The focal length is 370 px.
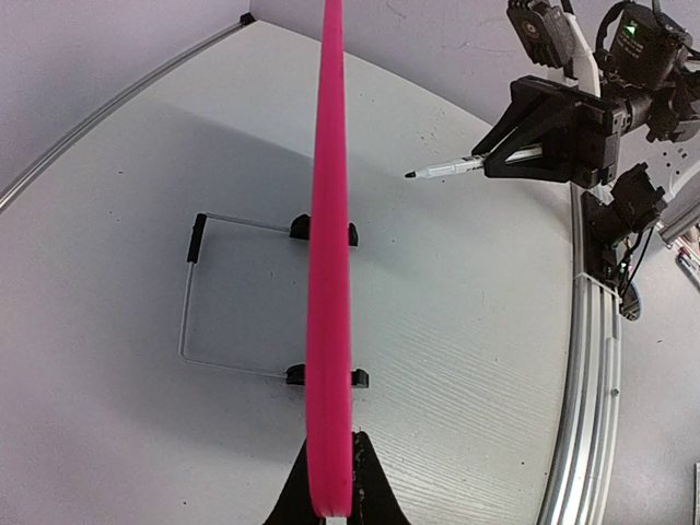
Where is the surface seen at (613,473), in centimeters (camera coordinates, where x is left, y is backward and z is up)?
(-34.4, -32.7, -27.5)

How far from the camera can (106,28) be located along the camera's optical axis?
1.263ft

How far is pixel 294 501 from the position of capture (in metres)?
0.06

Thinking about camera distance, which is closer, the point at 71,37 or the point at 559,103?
the point at 559,103

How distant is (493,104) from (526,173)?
480 mm

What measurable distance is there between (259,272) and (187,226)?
0.312 feet

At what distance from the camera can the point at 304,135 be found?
1.611 feet

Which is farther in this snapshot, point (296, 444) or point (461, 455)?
point (461, 455)

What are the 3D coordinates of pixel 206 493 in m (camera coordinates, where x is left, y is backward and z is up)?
(0.111, -0.251, -0.197)

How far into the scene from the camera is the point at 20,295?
282 mm

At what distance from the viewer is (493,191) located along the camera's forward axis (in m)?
0.53

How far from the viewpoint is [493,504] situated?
296 mm

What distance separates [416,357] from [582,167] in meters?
0.24

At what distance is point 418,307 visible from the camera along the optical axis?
394mm

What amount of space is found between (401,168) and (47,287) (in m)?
0.46

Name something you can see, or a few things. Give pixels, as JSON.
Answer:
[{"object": "thin wire stand", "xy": [193, 295]}]

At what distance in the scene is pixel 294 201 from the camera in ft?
1.40

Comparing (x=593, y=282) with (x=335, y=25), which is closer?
(x=335, y=25)
